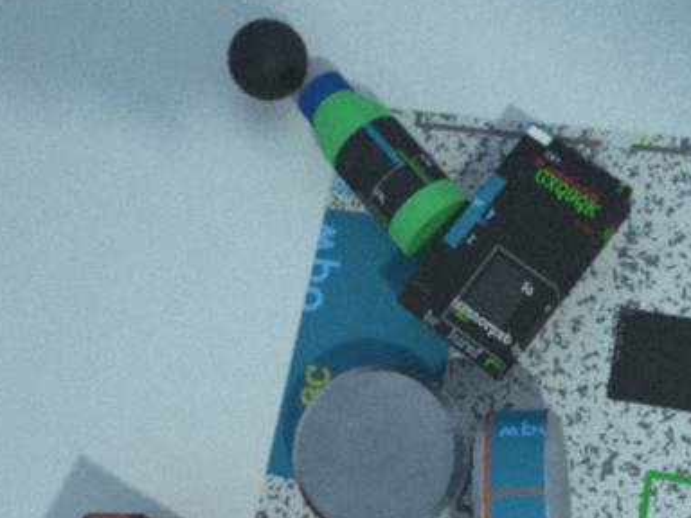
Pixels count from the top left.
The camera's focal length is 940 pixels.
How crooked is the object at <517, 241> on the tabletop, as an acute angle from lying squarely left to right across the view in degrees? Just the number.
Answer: 50
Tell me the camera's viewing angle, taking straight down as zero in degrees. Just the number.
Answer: 23
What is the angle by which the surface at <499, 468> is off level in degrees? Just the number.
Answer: 20
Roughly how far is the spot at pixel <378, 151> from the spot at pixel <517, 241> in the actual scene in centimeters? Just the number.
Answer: 8
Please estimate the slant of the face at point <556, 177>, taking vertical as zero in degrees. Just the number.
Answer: 90
